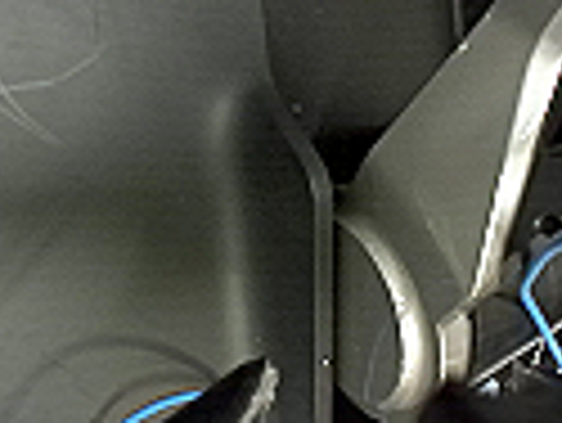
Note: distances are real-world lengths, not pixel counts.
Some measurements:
The segment joining the point at column 514, row 330 and the point at column 348, row 155 has a length of 14.7 centimeters.
The segment joining the point at column 83, row 213 and the point at column 289, row 353 has a length of 12.2 centimeters.
The segment joining the point at column 236, row 200 and the point at column 11, row 366 has a length of 11.6 centimeters.
The camera sees the point at column 514, row 330 at a depth of 18.4 centimeters.
The distance between the lens and the point at column 11, row 366 is 17.2 centimeters.
The point at column 348, row 155 lies at roughly 27.3 centimeters from the camera.
In the comparison between the point at column 236, row 200 and the point at column 47, row 222, the closer to the camera is the point at column 47, row 222.
Between the point at column 83, row 213 and the point at column 289, row 353, the more distant from the lens is the point at column 289, row 353.
